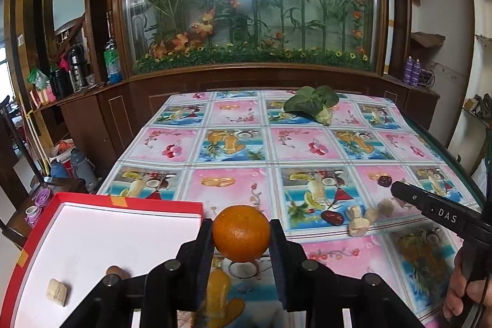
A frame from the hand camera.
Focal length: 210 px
Operator: Out of the patterned tablecloth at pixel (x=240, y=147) and the orange, which one is the farther away?
A: the patterned tablecloth B: the orange
Robot: A: the patterned tablecloth
Operator: Can you tell whether the orange is broader than 4.6 cm?
A: Yes B: No
Robot: B: No
Operator: how far away is the patterned tablecloth from the orange at pixel (x=241, y=233)
A: 128.9 cm B: 32.2 cm C: 64.4 cm D: 16.1 cm
Robot: B: 32.2 cm
